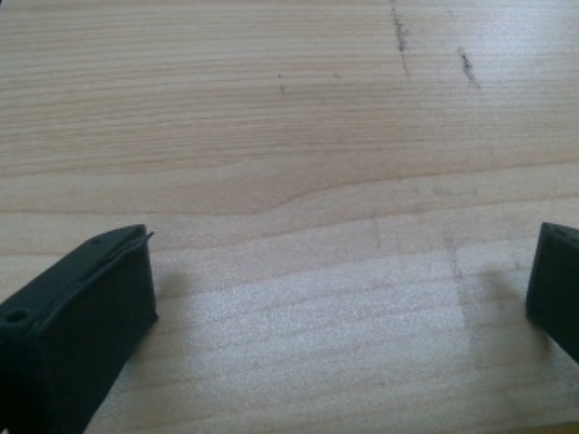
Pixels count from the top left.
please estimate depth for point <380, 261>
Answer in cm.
Close to 10.5 cm.
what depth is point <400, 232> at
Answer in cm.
It's roughly 10.9 cm from the lens.
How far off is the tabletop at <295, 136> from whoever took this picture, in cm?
Roughly 12.4 cm from the viewpoint.
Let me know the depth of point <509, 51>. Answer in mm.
It's about 138 mm away.
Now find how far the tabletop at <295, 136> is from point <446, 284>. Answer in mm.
Somewhere around 62 mm.
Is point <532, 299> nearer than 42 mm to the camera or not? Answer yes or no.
no
